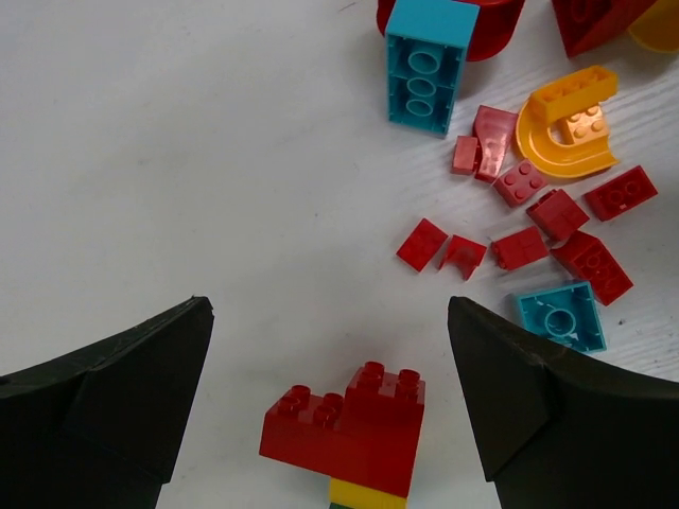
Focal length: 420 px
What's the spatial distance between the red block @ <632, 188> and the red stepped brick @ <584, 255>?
approximately 3.9 cm

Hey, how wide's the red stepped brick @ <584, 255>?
approximately 1.6 cm

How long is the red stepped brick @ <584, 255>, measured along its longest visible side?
approximately 3.5 cm

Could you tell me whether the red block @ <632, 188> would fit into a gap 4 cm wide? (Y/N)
Y

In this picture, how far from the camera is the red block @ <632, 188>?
approximately 18.9 cm

